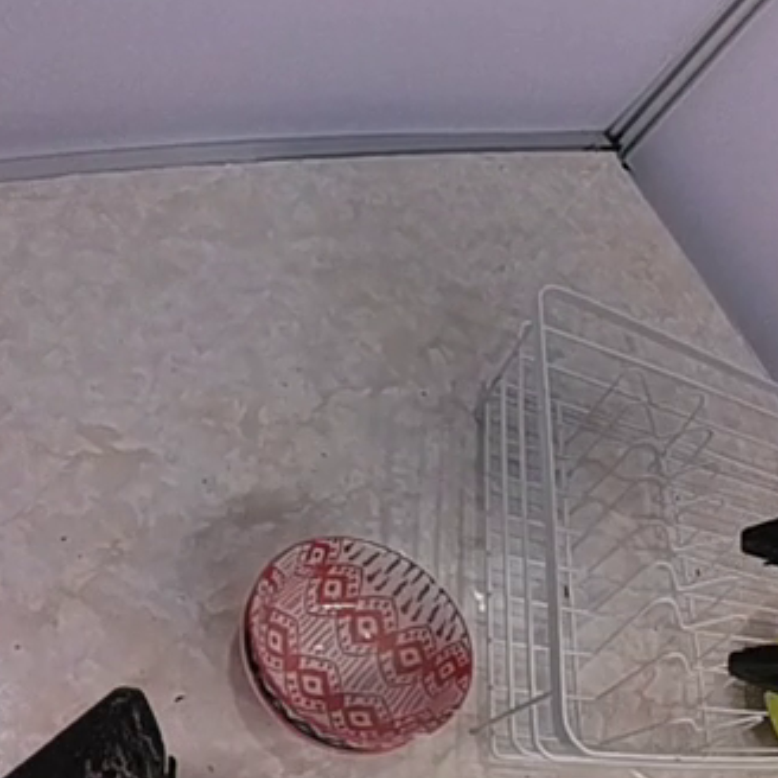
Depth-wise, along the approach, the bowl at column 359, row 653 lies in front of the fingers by 24.2cm.
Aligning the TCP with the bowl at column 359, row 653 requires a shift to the left.
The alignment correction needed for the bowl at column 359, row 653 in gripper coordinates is 8.0cm to the left and 26.1cm down.
